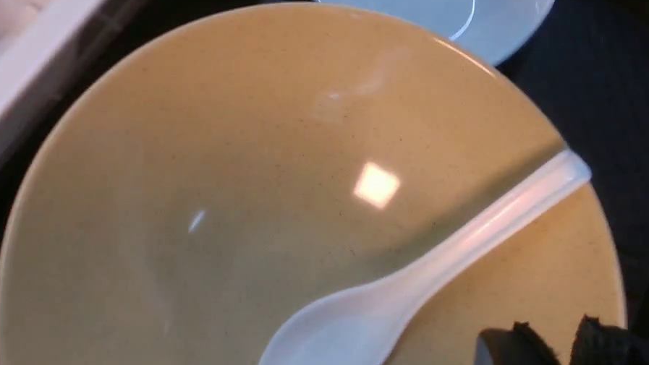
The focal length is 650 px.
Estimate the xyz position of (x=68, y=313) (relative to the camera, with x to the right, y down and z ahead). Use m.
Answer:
(-0.093, 0.048, 0.235)

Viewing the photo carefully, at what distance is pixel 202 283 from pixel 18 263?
0.083 m

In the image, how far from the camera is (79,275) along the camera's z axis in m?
0.244

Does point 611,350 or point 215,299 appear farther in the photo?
point 215,299

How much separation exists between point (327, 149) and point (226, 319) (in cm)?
9.0

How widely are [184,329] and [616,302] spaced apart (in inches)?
6.84

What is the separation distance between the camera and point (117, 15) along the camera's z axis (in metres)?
0.346

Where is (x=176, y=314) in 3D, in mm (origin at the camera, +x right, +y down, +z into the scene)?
(-63, 56, 273)

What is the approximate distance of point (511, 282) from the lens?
10.99 inches

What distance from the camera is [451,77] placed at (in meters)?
0.284

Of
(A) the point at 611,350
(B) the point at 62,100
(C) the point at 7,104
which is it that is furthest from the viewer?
(B) the point at 62,100

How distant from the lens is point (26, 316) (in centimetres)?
22.0

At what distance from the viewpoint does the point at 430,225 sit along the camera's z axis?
0.978 ft

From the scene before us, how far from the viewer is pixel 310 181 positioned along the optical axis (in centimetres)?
30.6

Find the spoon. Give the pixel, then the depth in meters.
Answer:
[348,335], 0.288 meters

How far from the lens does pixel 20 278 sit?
0.222 m

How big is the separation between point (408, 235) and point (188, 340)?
10.9 cm
